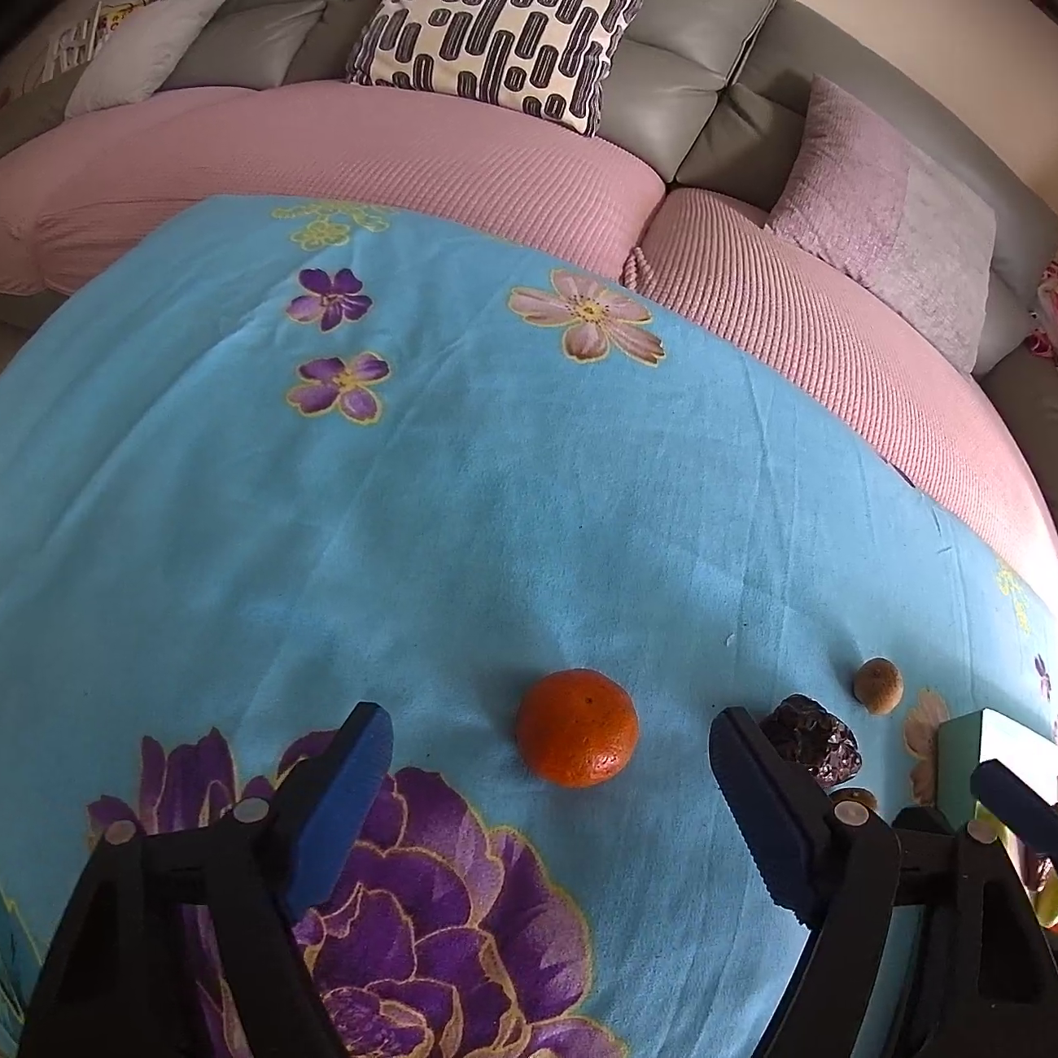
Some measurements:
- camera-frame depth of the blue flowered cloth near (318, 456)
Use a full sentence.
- The camera is separated from the blue flowered cloth near (318, 456) by 15.9 cm.
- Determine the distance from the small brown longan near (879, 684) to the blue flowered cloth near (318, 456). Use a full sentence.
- The small brown longan near (879, 684) and the blue flowered cloth near (318, 456) sit about 24.3 cm from each other.
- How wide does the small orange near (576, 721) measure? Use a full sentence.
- Side to side, the width of the small orange near (576, 721) is about 3.4 cm.
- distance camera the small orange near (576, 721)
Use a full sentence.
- The range from the camera to the small orange near (576, 721) is 12.8 cm.
